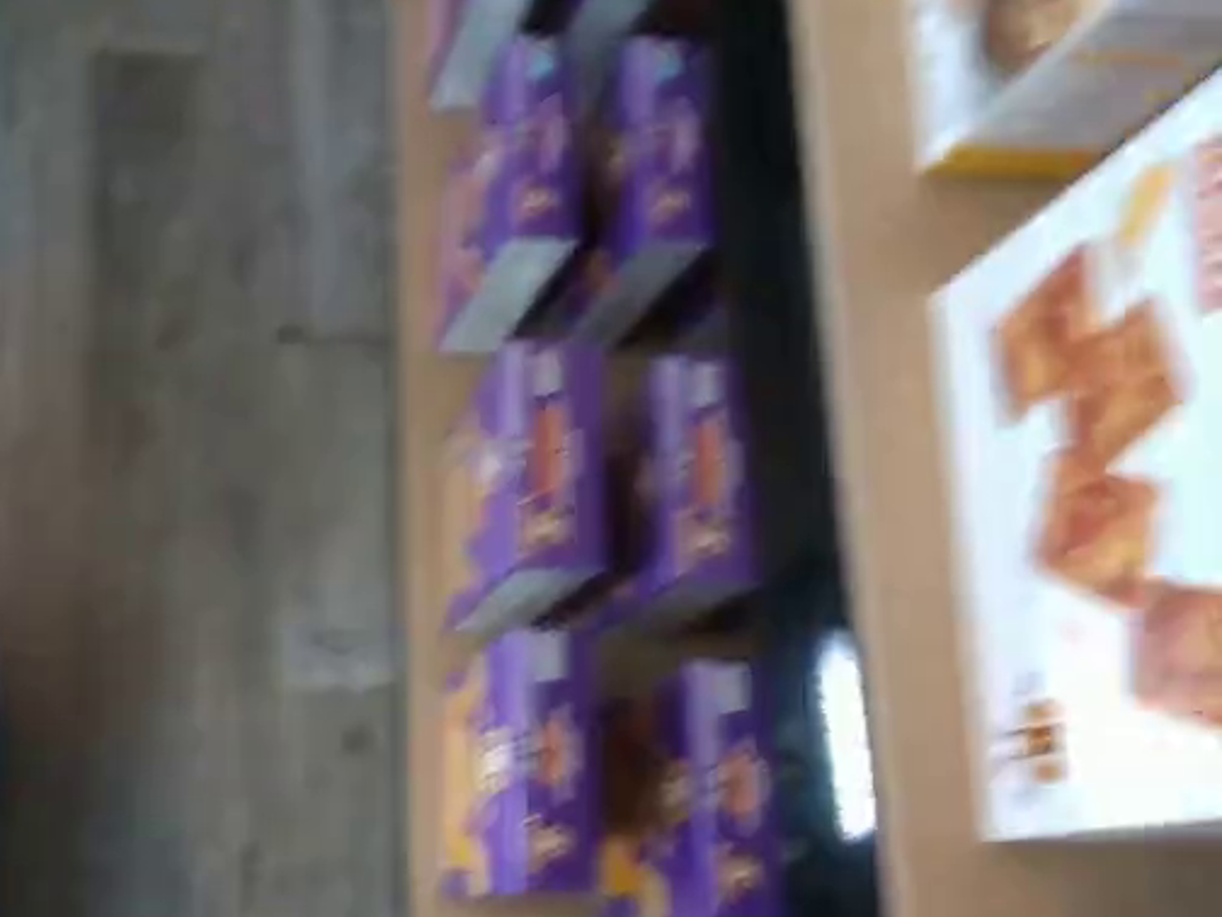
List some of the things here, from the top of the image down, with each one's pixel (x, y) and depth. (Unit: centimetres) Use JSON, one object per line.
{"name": "purple snack box", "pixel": [653, 190], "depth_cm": 91.5}
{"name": "purple snack box", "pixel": [512, 212], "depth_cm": 89.1}
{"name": "white food box", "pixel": [1080, 357], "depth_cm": 32.2}
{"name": "purple snack box", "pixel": [524, 496], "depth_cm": 83.4}
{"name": "purple snack box", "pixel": [704, 554], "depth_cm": 83.3}
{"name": "purple snack box", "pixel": [520, 818], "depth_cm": 78.1}

